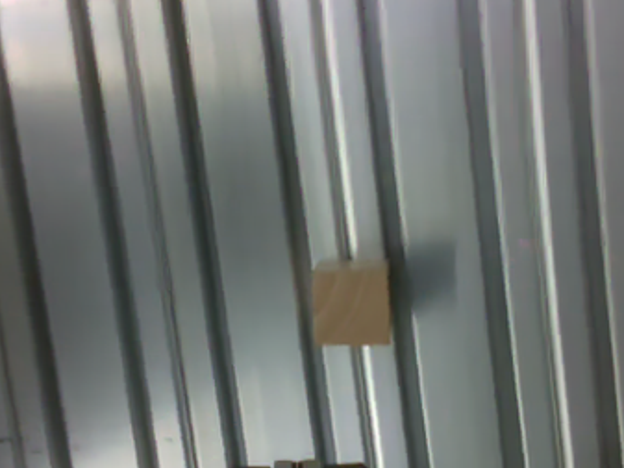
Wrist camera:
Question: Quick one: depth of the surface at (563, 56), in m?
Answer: 0.334 meters, roughly.

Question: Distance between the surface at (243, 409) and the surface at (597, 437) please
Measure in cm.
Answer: Estimated: 15.1 centimeters.

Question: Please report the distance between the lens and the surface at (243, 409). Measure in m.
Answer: That's 0.368 meters.

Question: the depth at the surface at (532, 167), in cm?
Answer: Around 34.2 centimeters.

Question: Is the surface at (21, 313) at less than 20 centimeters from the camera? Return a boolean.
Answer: false

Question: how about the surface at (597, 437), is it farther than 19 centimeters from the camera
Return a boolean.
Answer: true

